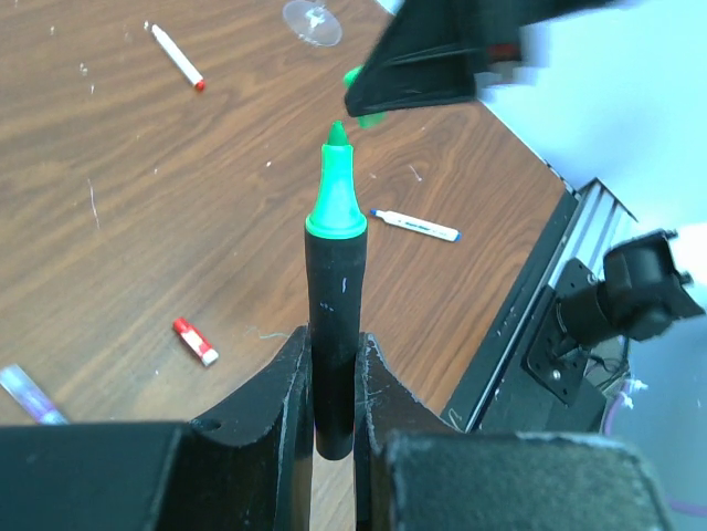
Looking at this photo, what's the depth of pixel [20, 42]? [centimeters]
around 37.3 cm
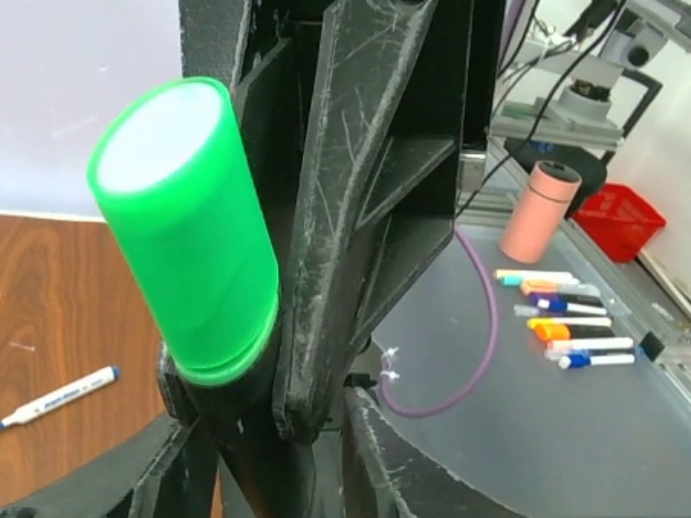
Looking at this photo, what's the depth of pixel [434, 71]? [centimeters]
around 13.2 cm
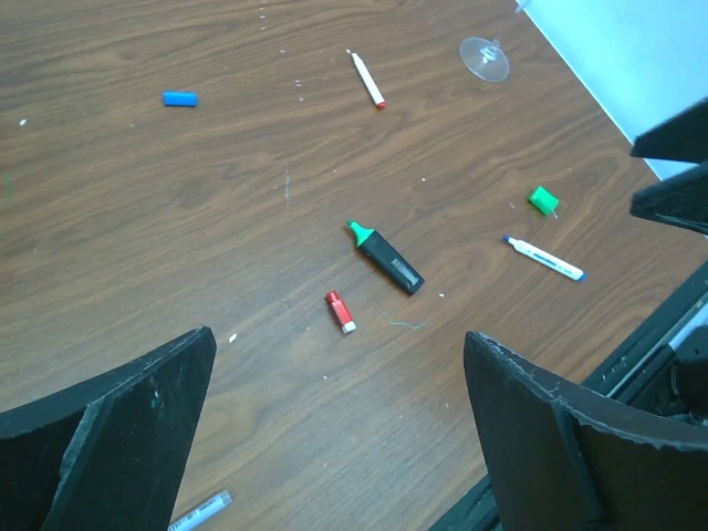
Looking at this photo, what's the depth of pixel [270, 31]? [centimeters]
around 51.4 cm
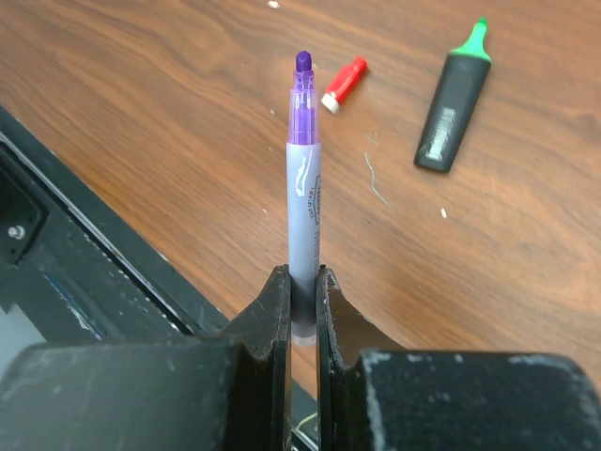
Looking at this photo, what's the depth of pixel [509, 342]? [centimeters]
around 22.7 cm
